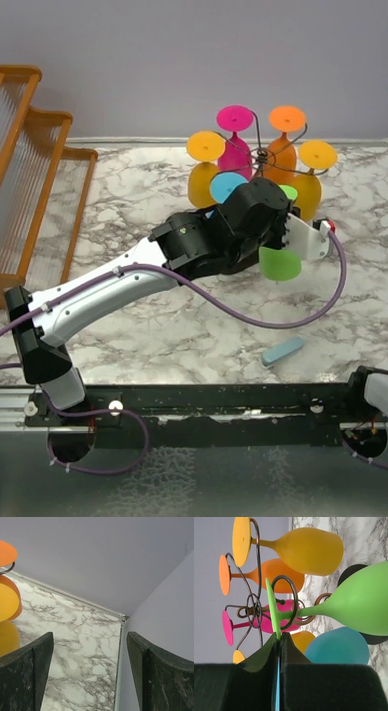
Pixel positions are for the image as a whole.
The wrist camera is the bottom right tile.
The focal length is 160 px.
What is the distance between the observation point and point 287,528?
69.1cm

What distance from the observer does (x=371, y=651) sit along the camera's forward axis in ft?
1.411

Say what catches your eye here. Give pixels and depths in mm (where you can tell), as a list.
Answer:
- glass [376, 597]
- rack [254, 608]: 250 mm

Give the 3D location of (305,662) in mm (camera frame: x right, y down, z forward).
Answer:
(7, 24, 78)

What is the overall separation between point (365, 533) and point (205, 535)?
49.6cm

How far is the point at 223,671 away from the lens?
0.032 metres

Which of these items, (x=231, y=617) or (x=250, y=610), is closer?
(x=250, y=610)

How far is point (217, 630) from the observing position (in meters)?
0.600

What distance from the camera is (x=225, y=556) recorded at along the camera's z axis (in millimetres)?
280

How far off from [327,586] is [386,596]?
0.422 meters

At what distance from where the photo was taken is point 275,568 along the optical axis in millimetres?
336

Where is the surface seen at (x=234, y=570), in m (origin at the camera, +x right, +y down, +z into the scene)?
(-0.213, -0.165, 0.594)

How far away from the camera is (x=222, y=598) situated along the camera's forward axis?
0.590 meters

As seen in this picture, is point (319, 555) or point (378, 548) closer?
point (319, 555)

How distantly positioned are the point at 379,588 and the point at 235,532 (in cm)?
21.4

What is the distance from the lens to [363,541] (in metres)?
0.423

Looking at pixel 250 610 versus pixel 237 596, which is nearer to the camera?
pixel 250 610

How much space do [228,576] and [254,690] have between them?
281 mm
